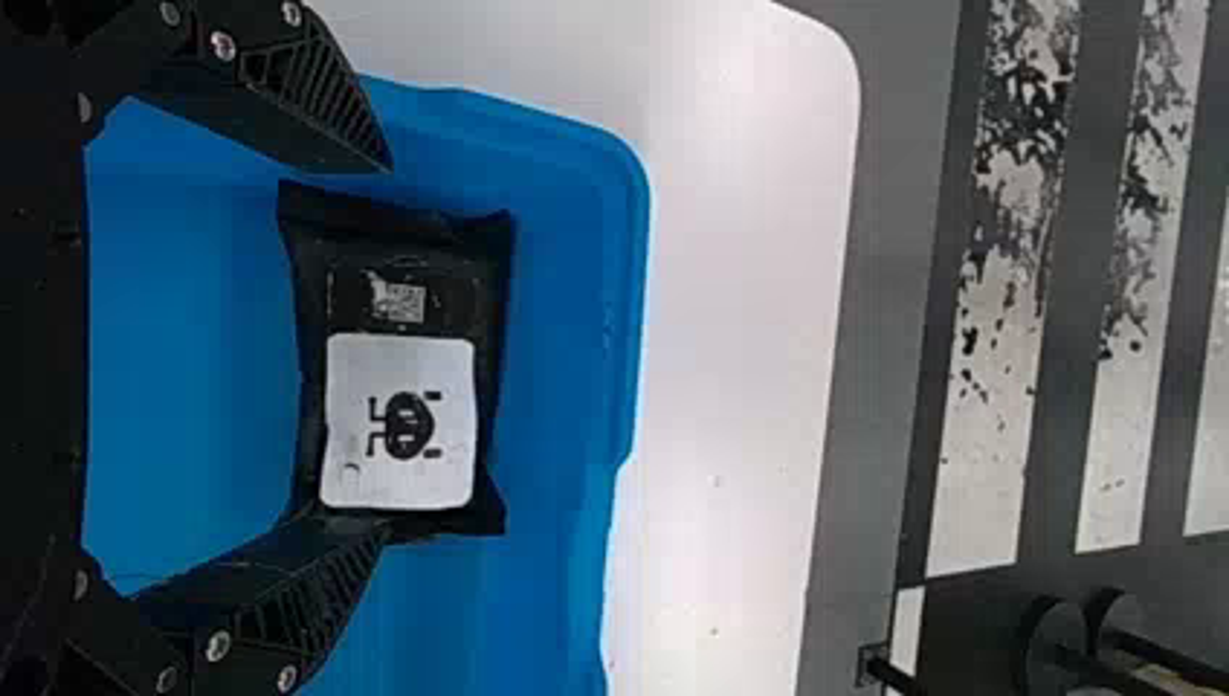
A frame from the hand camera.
In the robot's view, is the smooth white label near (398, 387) wider than 10 centimeters? Answer: no
Identify the direction, left or right, in which the smooth white label must move to be horizontally centred in the picture. Answer: right
